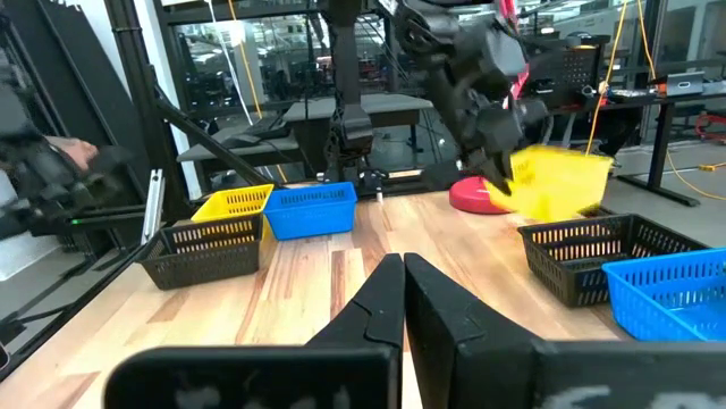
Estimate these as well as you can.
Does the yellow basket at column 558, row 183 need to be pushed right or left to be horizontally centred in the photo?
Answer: Left
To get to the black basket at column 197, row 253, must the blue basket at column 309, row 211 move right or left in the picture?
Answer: Left
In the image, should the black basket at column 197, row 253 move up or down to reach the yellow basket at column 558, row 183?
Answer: Up
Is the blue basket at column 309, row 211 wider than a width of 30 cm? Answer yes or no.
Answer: No
